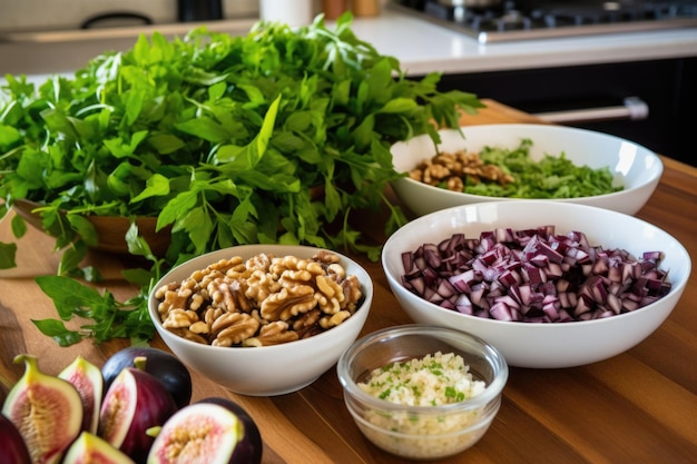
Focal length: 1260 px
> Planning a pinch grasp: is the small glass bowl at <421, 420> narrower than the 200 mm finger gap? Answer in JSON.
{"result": true}
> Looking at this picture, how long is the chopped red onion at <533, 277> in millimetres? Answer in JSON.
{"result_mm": 177}
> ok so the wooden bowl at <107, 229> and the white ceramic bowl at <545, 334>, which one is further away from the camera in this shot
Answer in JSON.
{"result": "wooden bowl"}
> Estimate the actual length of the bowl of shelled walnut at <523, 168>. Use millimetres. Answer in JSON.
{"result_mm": 230}
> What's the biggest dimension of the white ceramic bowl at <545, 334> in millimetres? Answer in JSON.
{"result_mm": 200}
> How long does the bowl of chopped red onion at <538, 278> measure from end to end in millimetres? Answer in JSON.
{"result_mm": 202}
